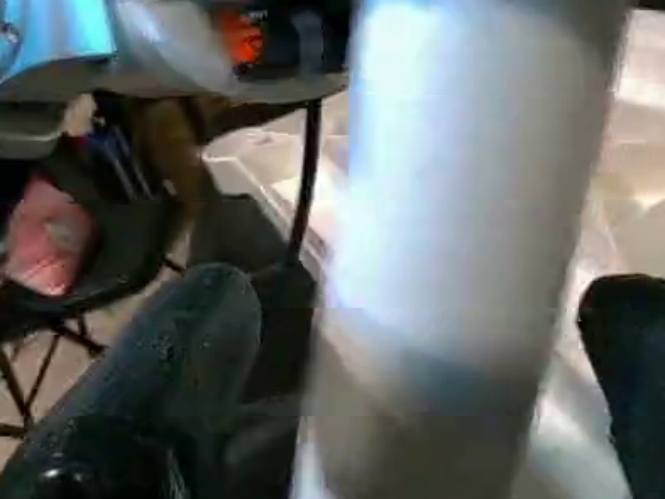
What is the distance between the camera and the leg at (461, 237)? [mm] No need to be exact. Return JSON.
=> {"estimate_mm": 90}
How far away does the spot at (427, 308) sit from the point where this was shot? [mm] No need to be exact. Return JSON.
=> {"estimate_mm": 91}
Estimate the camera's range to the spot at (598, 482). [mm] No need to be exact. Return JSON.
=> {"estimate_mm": 239}
